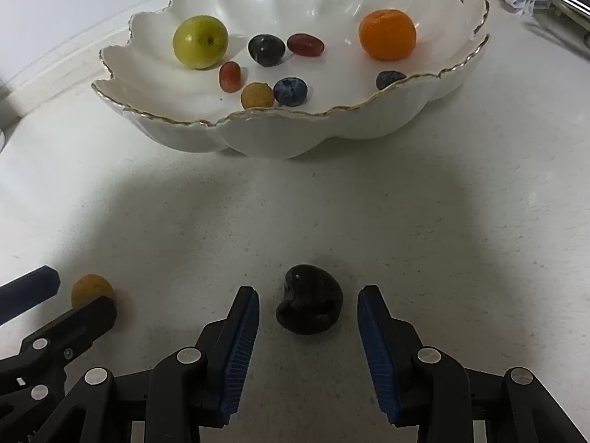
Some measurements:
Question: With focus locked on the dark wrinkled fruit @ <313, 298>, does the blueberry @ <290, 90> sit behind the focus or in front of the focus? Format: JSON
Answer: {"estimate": "behind the focus"}

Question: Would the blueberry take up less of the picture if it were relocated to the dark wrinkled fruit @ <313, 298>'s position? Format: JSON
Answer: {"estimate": "no"}

